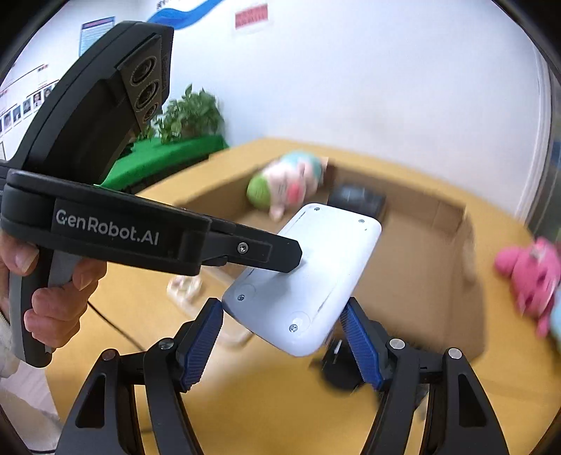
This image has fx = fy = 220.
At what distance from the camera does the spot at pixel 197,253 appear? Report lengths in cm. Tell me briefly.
Estimated at 6.7 cm.
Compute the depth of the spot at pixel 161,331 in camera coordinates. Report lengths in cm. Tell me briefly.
23.9 cm, roughly.
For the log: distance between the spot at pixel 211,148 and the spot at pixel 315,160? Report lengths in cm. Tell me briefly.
I'd say 98.7 cm.
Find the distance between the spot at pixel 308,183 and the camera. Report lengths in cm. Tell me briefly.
It's roughly 43.4 cm from the lens.
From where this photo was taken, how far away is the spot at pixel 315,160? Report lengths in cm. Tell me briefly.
Around 45.3 cm.
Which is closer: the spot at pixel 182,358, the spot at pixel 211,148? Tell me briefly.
That would be the spot at pixel 182,358.
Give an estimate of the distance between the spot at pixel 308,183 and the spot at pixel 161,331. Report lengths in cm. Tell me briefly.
Straight line: 37.9 cm.
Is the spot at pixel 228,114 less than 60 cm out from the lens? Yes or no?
No
